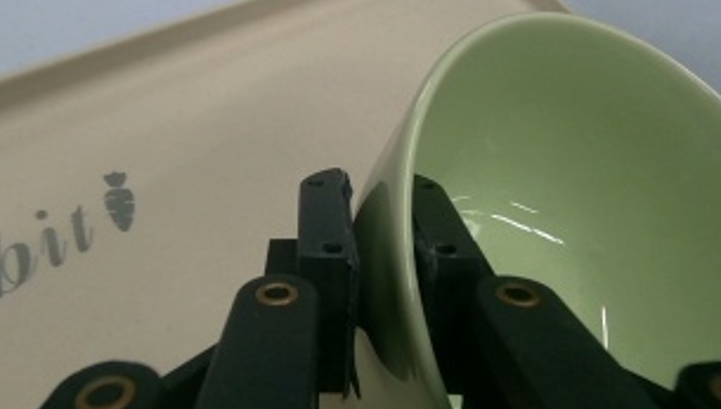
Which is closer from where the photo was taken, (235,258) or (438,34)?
(235,258)

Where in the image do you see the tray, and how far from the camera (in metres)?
(109, 114), 0.161 metres

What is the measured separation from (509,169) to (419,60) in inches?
4.24

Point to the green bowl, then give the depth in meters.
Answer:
(618, 185), 0.137 meters

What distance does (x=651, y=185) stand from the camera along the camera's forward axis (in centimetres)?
13.1

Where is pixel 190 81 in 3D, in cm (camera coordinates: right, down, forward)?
(-6.2, -4.5, 18.0)

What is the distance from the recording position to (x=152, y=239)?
0.484 ft

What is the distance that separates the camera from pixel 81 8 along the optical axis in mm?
180

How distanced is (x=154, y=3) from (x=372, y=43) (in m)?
0.09

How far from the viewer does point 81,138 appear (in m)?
0.15

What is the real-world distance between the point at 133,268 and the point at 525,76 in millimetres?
114

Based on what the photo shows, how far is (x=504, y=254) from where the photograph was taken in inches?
6.08

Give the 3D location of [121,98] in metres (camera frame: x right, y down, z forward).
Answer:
(-0.081, -0.036, 0.165)

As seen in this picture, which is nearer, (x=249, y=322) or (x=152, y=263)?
(x=249, y=322)

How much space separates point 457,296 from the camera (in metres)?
0.07

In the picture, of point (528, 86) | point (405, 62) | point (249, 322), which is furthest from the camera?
point (405, 62)

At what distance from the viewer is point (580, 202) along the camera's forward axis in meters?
0.14

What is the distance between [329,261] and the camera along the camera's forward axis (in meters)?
0.07

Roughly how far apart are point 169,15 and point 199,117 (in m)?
0.05
